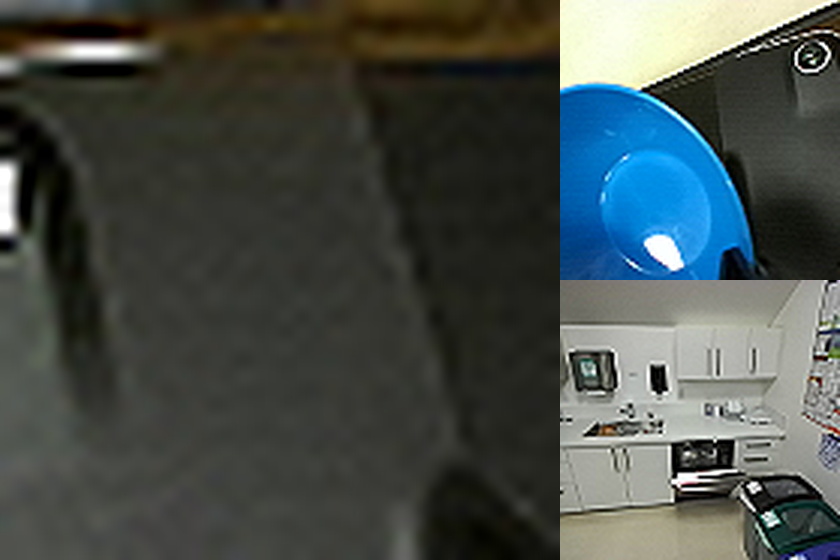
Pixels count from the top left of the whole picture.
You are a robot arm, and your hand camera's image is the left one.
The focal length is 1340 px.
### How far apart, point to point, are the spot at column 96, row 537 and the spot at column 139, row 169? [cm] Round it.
Roughly 14 centimeters in a straight line.

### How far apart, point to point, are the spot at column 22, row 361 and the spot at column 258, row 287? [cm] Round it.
Roughly 9 centimeters in a straight line.

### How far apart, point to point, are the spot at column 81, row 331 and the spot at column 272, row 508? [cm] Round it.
Roughly 9 centimeters in a straight line.

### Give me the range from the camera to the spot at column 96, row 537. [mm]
About 474 millimeters.

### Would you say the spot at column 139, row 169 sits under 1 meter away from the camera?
yes

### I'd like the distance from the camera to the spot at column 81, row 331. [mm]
About 495 millimeters.

